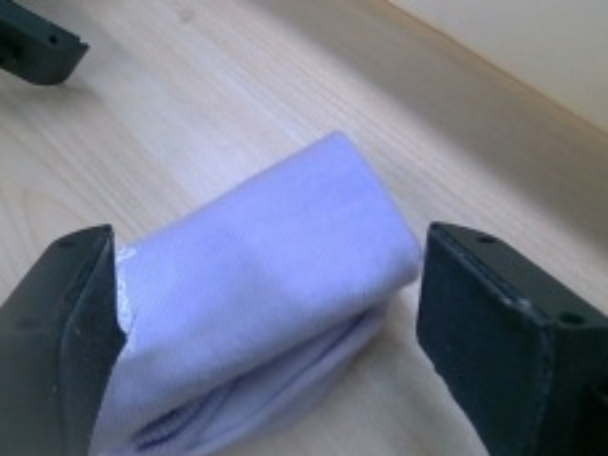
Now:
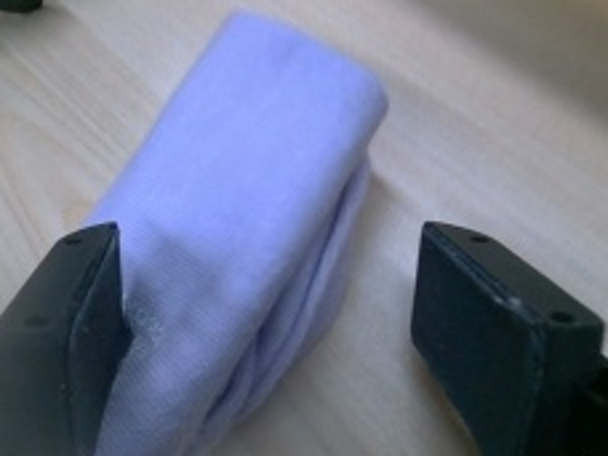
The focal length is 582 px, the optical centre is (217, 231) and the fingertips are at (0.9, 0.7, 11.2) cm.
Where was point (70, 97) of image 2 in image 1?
[97, 179]
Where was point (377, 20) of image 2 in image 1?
[379, 127]
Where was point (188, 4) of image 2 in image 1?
[210, 100]
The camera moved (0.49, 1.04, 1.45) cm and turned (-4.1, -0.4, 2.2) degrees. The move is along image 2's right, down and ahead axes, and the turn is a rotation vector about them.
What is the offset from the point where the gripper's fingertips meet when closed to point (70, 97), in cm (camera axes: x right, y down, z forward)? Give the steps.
Match in image 1: (97, 179)
Lens distortion: small
Corrected for the turn = (97, 179) rotated by (4.1, 0.4, -2.2) degrees = (97, 141)
Shift in y = 141 − 97 = 44 px
Pixels from centre = 141 − 231 = -90 px
Depth = (focal length × move down − pixels from centre × move ahead) / shift = (582 × 1.04 − (-90) × 1.45) / 44 = (605.28 − (-130.5)) / 44 = 735.78 / 44 = 16.7 cm
Right of the camera = (x − centre x) × depth / focal length = (70 − 217) × 16.7 / 582 = -4.2 cm
Down from the camera = (y − centre y) × depth / focal length = (97 − 231) × 16.7 / 582 = -3.8 cm
Offset = (right, down, depth) − fingertips = (-4.2, -3.8, 16.7) − (0.9, 0.7, 11.2) = (-5.1, -4.5, 5.5) cm
Between the fingers? no
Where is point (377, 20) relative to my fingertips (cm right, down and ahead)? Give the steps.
Match in image 1: (379, 127)
Lens distortion: small
Corrected for the turn = (379, 127) rotated by (4.1, 0.4, -2.2) degrees = (381, 77)
Shift in y = 77 − 20 = 57 px
Pixels from centre = 77 − 231 = -154 px
Depth = (focal length × move down − pixels from centre × move ahead) / shift = (582 × 1.04 − (-154) × 1.45) / 57 = (605.28 − (-223.3)) / 57 = 828.58 / 57 = 14.5 cm
Right of the camera = (x − centre x) × depth / focal length = (377 − 217) × 14.5 / 582 = 4.0 cm
Down from the camera = (y − centre y) × depth / focal length = (20 − 231) × 14.5 / 582 = -5.3 cm
Offset = (right, down, depth) − fingertips = (4.0, -5.3, 14.5) − (0.9, 0.7, 11.2) = (3.1, -6.0, 3.3) cm
Between the fingers? no
